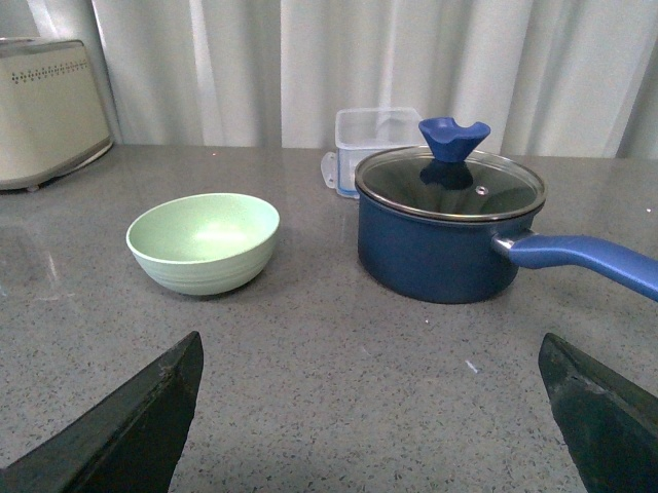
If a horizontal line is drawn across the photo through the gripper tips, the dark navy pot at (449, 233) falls above it.
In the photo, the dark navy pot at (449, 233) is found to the right of the gripper.
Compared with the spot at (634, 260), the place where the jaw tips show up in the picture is lower.
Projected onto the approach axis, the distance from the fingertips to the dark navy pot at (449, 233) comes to 20.1 centimetres.
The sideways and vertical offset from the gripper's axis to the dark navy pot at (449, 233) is 8.3 centimetres to the right and 7.5 centimetres down.
